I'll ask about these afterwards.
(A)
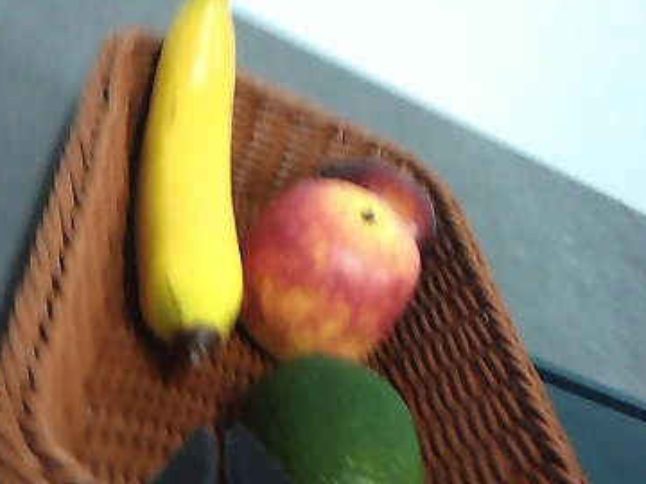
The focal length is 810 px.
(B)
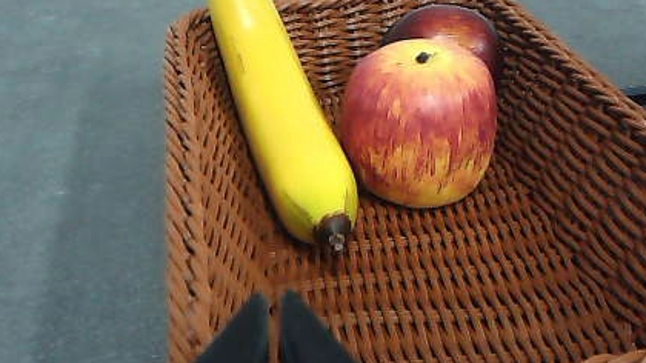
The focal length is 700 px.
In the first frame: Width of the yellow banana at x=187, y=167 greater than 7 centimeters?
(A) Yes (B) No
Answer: (B)
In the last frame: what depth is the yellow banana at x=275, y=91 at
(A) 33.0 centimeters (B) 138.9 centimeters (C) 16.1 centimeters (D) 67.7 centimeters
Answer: (A)
